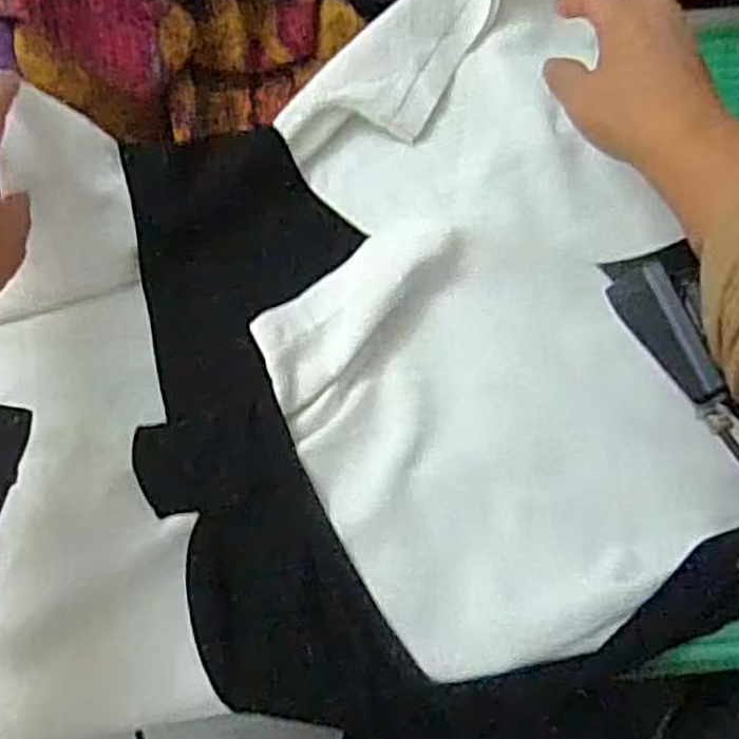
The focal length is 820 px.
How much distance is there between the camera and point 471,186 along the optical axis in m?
0.529

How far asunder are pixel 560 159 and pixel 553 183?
0.056 feet

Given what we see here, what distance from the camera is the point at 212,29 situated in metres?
0.506

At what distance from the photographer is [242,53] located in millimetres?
521

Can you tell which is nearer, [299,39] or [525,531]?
[525,531]

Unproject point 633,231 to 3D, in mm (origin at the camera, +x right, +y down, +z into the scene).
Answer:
(163, -86, 512)

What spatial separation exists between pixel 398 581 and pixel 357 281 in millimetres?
179

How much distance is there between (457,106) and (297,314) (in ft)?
0.611

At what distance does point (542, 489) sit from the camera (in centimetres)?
48.0

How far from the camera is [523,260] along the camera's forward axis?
0.511 meters

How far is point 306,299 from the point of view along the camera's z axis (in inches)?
19.63

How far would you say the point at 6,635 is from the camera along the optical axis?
0.451m

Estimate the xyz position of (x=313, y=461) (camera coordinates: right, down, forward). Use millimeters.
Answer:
(-33, 53, 470)

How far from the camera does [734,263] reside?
1.139 ft

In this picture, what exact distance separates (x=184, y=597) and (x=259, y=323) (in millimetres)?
160

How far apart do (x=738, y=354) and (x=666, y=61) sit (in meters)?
0.150

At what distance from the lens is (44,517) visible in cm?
47.0

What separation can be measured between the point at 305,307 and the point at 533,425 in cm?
15.3

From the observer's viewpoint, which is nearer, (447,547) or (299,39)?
(447,547)

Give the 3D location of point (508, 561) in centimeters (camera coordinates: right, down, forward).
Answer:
(7.8, 10.8, 46.9)
